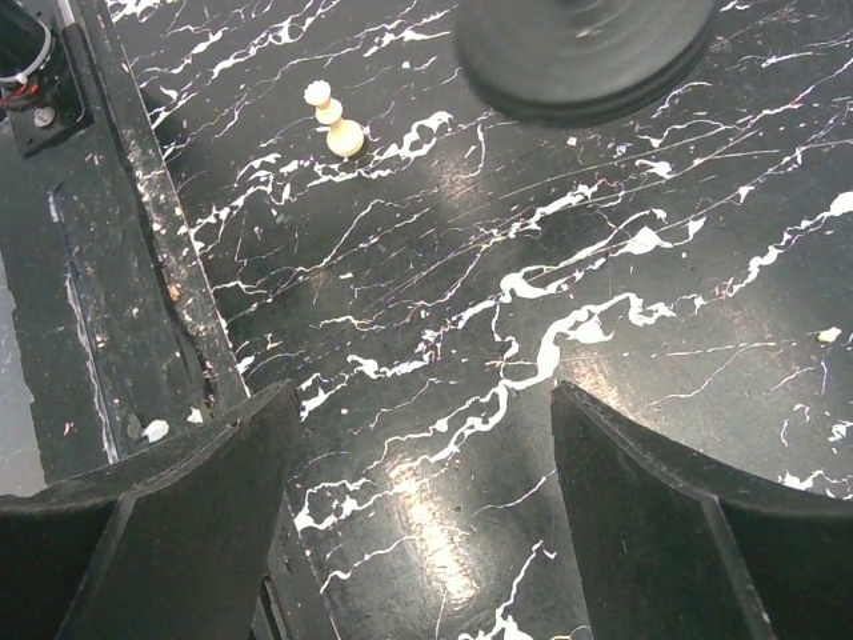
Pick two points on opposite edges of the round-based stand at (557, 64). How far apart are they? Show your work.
Real size ~ 15.0 cm
Edge pixels: (461, 64), (695, 64)
Size in the image = 695 - 461 = 234 px
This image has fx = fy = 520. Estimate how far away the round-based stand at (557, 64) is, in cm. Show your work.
Distance = focal length * real size / size in the image = 520 * 15.0 / 234 = 33.3 cm
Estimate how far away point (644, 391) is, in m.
0.28
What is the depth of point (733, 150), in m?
0.30
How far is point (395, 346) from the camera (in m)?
0.32
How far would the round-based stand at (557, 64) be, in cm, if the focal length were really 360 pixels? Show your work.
Distance = focal length * real size / size in the image = 360 * 15.0 / 234 = 23.1 cm
